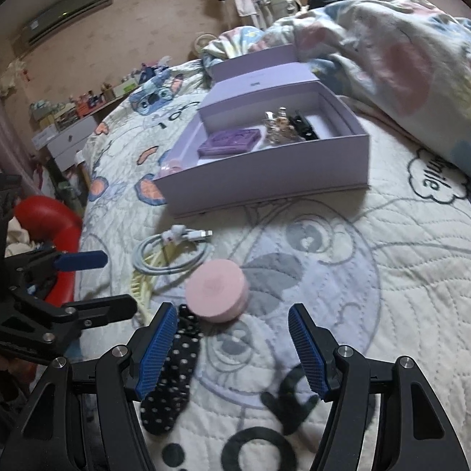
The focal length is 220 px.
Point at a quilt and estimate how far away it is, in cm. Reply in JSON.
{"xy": [400, 253], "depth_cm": 14.7}
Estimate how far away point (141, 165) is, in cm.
40.8
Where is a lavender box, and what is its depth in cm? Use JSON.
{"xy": [273, 174], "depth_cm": 19.9}
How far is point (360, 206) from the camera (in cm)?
18.4
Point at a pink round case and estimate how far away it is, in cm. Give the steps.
Pixel: (217, 295)
Endpoints: (215, 323), (218, 258)
Span in pixels = sqrt((218 - 215)^2 + (323 - 258)^2) = 65 px
Physical span ≈ 5.2 cm
Depth = focal length * physical span / span in pixels = 220 * 5.2 / 65 = 17.6 cm
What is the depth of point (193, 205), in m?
0.24
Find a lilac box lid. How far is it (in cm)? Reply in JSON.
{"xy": [255, 82], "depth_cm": 34.3}
